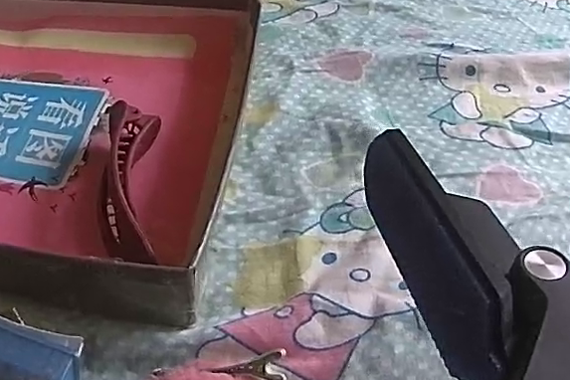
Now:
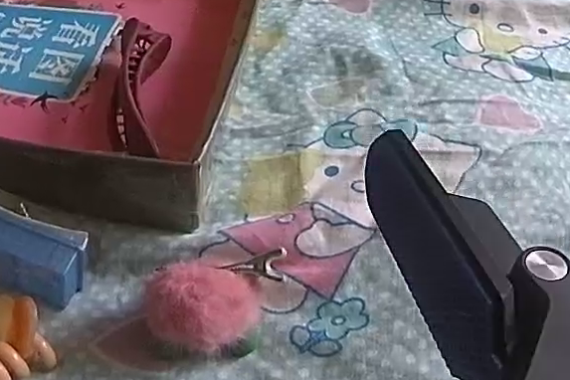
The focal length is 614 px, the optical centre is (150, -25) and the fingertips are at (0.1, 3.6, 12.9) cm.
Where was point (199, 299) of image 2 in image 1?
out of view
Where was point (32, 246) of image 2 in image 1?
[26, 353]
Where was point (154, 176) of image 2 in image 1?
[149, 280]
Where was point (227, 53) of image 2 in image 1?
[218, 130]
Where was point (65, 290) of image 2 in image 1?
out of view
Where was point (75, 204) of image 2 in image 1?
[68, 302]
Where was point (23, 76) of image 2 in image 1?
[9, 159]
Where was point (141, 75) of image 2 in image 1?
[131, 161]
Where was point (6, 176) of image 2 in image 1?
out of view
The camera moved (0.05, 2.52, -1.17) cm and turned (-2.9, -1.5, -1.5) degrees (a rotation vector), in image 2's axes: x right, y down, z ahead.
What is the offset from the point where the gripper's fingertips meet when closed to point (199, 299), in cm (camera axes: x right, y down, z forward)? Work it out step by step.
Match in image 1: out of view, so can't triangulate
Estimated depth ≈ 17.8 cm
Right of the camera ≈ 1.6 cm
Down from the camera ≈ 10.5 cm
Offset = (right, down, depth) - fingertips = (1.6, 10.5, 17.8) - (0.1, 3.6, 12.9) = (1.5, 6.9, 4.9) cm
Is that point where the fingertips would close? no
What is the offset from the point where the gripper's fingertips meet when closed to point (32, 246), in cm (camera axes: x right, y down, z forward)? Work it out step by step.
Match in image 1: (26, 353)
Lens distortion: too large to triangulate
Estimated depth ≈ 20.0 cm
Right of the camera ≈ -4.2 cm
Down from the camera ≈ 9.6 cm
Offset = (right, down, depth) - fingertips = (-4.2, 9.6, 20.0) - (0.1, 3.6, 12.9) = (-4.3, 6.0, 7.1) cm
Is that point where the fingertips would close? no
